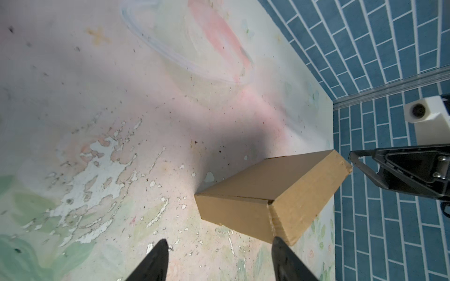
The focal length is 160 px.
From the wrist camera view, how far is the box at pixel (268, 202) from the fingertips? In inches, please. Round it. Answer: About 3 inches straight-line.
